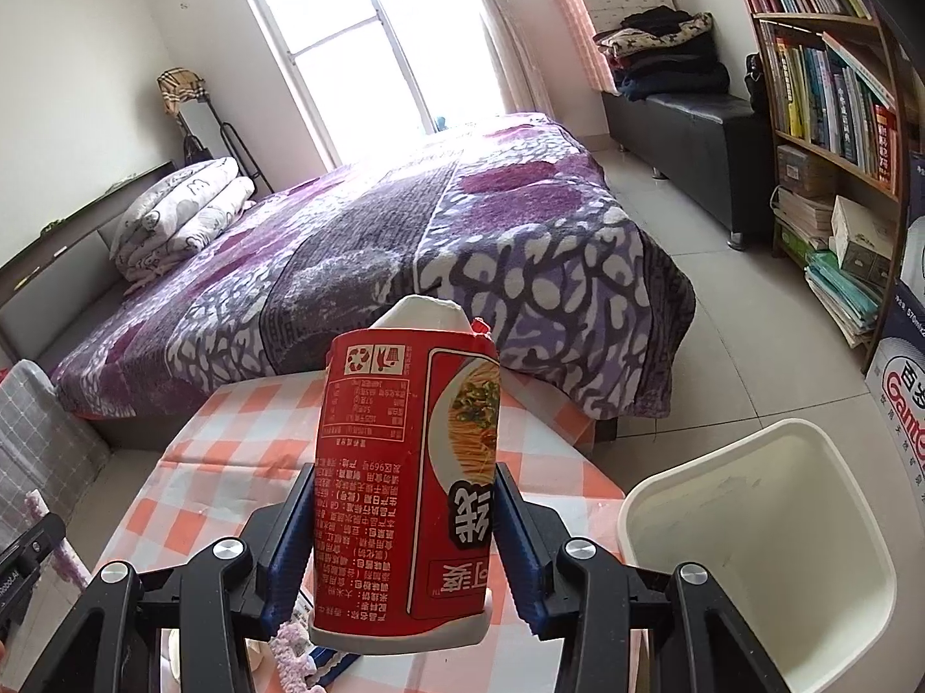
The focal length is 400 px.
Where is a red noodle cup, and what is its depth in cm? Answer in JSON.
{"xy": [412, 400], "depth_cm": 9.8}
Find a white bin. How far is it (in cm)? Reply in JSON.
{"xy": [732, 500], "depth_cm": 27.4}
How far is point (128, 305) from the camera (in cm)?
139.9
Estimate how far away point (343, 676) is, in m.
0.229
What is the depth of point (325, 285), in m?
0.544
